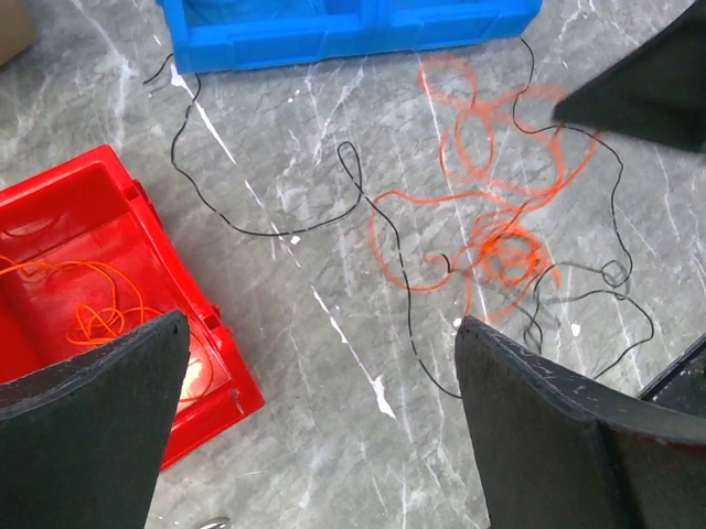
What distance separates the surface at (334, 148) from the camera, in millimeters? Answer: roughly 395 mm
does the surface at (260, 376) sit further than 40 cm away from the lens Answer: no
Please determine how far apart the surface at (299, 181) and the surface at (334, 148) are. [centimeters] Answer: roughly 4.3 cm
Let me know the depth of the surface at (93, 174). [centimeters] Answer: roughly 27.5 cm
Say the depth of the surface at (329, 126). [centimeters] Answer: roughly 39.9 cm
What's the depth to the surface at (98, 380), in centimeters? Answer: roughly 9.2 cm
